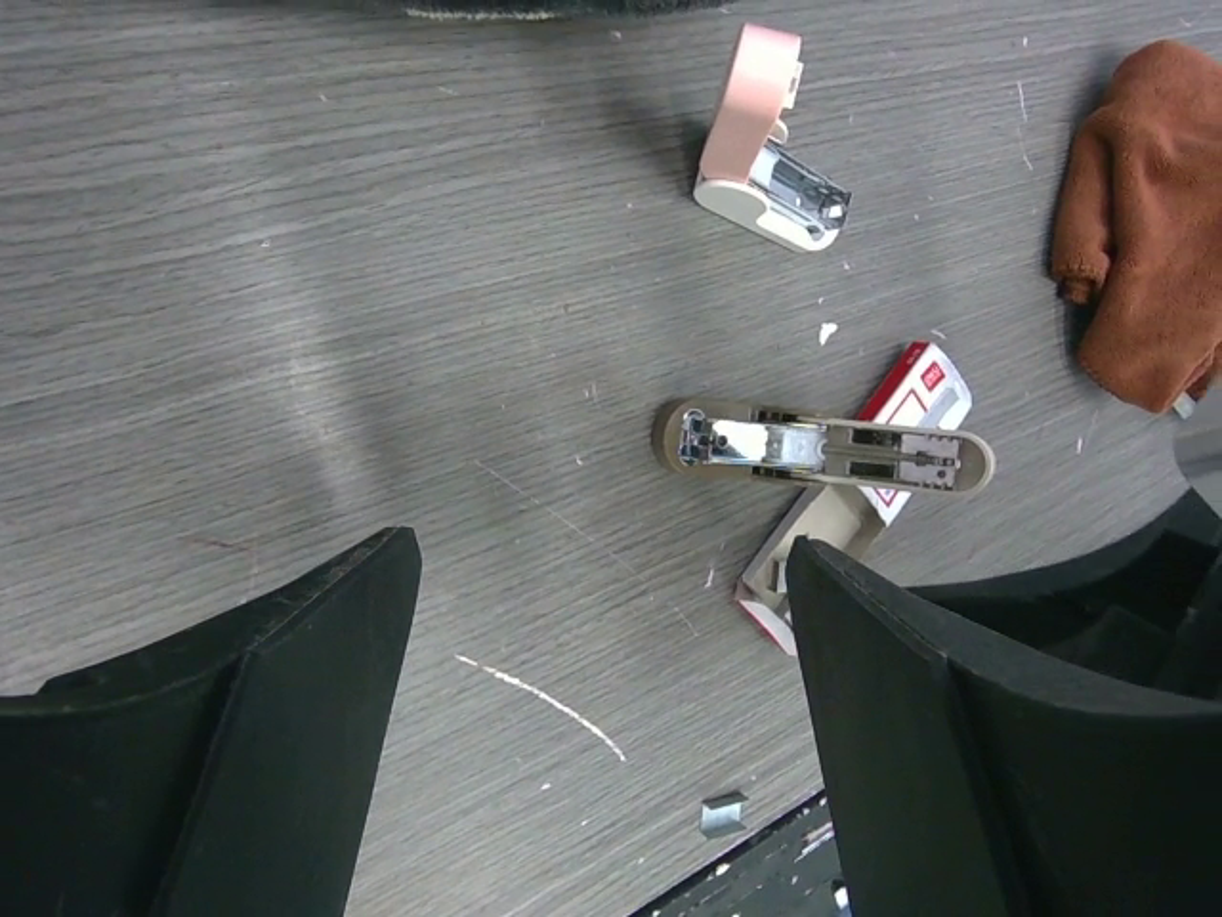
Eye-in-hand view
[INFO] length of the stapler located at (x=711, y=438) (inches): 4
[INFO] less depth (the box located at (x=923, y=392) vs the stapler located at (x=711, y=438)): stapler
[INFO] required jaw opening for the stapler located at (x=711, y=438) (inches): 1
